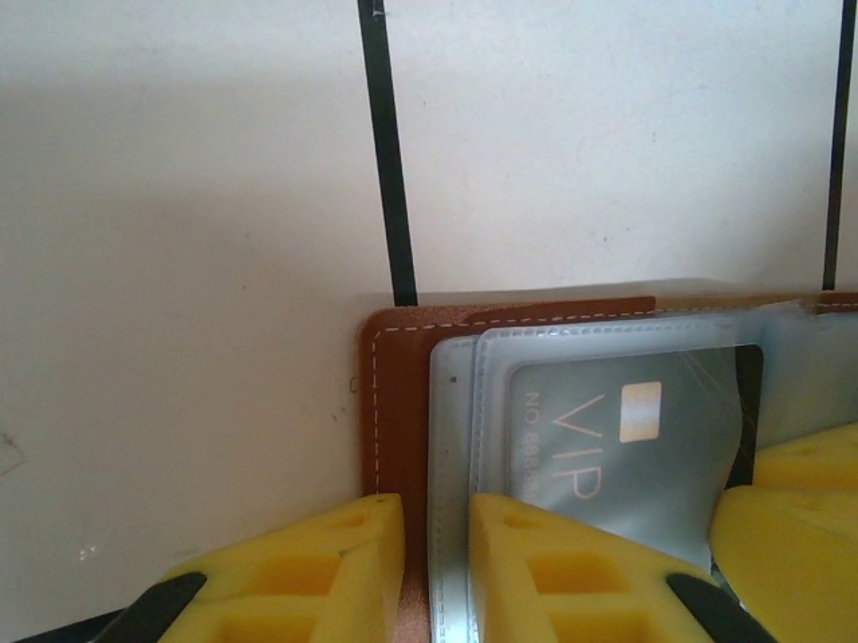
Question: Give the straight-line distance between the credit card at (x=632, y=444) and the tool tip. (Unit: cm)
Answer: 3.9 centimeters

Question: The card holder at (x=389, y=403), left or right of the fingertips, and how much in cm?
Answer: left by 0.7 centimeters

Question: Relative to the claw's center line in the wrist camera, how far up or down is the card holder at (x=389, y=403) in cm?
Answer: up by 2.2 centimeters

